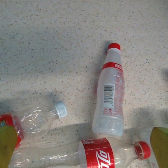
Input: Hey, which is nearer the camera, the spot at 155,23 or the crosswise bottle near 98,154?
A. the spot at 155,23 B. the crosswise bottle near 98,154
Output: B. the crosswise bottle near 98,154
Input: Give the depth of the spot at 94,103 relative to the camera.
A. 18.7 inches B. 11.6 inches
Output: B. 11.6 inches
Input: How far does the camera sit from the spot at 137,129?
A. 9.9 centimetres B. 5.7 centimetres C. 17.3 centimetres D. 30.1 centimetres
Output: D. 30.1 centimetres
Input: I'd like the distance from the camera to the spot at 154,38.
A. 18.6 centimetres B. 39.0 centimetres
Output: B. 39.0 centimetres
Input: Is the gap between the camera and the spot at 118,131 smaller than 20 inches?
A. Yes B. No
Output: A. Yes
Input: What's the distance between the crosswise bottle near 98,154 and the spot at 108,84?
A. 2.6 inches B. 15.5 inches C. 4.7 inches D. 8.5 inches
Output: C. 4.7 inches
